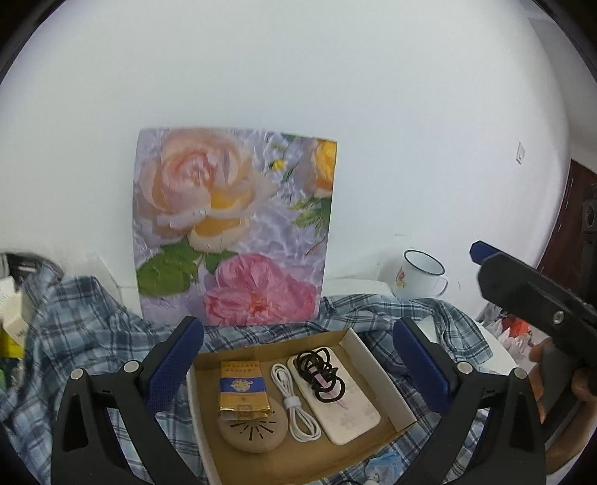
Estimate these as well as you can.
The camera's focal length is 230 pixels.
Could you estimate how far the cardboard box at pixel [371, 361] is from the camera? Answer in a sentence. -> The range from the camera to the cardboard box at pixel [371, 361] is 28.6 centimetres.
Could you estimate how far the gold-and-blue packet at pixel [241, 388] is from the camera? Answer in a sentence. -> The range from the camera to the gold-and-blue packet at pixel [241, 388] is 22.1 centimetres.
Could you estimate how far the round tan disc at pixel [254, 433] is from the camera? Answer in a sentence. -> The range from the camera to the round tan disc at pixel [254, 433] is 19.1 centimetres.
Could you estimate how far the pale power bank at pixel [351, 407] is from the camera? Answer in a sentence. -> The range from the camera to the pale power bank at pixel [351, 407] is 23.7 centimetres.
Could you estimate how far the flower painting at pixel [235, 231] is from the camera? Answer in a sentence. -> The range from the camera to the flower painting at pixel [235, 231] is 31.2 centimetres.
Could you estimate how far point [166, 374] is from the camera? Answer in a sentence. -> The range from the camera to point [166, 374] is 6.8 centimetres.
